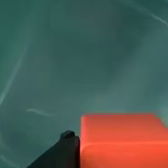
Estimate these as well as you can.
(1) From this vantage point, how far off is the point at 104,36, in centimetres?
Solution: 15.6 cm.
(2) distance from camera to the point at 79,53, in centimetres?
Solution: 16.0 cm.
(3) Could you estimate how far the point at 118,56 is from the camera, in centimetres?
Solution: 15.7 cm.
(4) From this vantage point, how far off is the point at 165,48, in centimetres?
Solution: 15.2 cm.
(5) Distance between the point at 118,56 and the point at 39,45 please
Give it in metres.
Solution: 0.042 m.
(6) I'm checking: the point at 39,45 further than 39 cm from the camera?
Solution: No.
